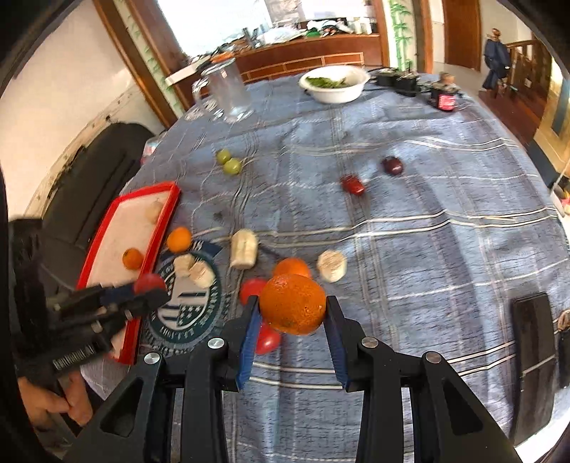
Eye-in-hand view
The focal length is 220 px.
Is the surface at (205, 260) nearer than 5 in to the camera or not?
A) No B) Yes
A) No
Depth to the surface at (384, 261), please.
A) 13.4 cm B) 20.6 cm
B) 20.6 cm
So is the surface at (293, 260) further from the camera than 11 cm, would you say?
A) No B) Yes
B) Yes
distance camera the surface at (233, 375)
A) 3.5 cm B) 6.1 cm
B) 6.1 cm
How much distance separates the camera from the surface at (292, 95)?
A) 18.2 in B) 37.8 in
A) 18.2 in
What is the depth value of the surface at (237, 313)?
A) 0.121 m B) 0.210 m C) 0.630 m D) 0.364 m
B) 0.210 m
